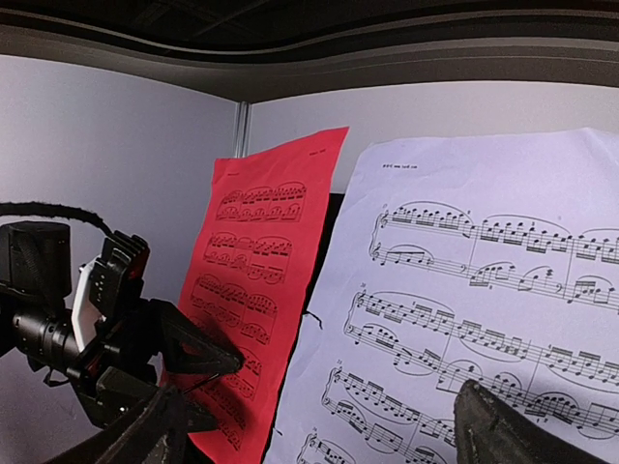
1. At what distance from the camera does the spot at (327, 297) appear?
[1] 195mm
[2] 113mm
1
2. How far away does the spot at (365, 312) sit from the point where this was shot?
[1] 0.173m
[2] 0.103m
1
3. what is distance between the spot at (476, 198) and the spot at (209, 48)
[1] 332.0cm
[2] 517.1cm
1
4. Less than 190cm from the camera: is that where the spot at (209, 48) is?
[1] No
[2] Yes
1
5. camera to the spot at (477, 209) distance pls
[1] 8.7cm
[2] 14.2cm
2
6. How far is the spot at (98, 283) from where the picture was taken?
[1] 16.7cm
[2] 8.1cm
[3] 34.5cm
1
